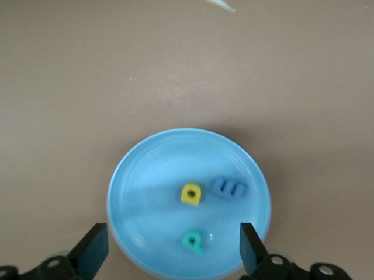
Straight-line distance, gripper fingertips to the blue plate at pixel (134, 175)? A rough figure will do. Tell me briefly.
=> Close to 13 cm.
